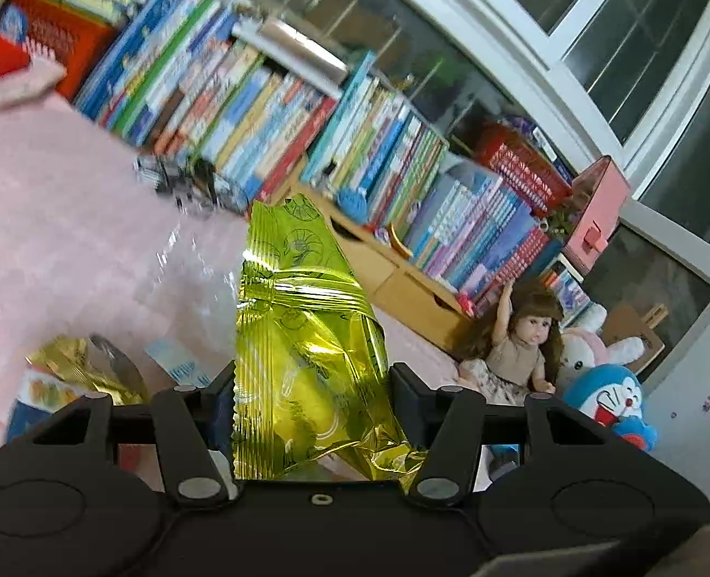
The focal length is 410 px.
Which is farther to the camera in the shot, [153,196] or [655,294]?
[655,294]

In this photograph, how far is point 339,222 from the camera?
0.663 metres

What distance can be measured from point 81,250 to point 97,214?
0.226 feet

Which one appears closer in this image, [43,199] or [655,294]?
[43,199]

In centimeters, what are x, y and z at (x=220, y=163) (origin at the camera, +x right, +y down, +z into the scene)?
(-21.7, -20.5, 61.8)

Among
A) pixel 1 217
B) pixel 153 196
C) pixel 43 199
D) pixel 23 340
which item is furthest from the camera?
pixel 153 196

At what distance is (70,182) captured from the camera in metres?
0.337

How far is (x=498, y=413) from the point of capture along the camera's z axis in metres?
0.096

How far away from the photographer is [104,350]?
0.213 m

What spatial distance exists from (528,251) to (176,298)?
687mm

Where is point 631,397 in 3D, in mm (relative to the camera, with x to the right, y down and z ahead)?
(472, 187, 555)

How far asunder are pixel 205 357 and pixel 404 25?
82.0 cm

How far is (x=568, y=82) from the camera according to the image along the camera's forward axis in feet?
2.459

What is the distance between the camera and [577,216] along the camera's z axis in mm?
775

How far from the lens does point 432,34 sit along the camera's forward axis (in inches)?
29.75

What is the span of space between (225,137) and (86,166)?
0.266 m

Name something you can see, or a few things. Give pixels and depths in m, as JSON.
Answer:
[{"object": "yellow-green foil wrapper", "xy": [307, 342], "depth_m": 0.127}]

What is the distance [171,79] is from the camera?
20.36 inches
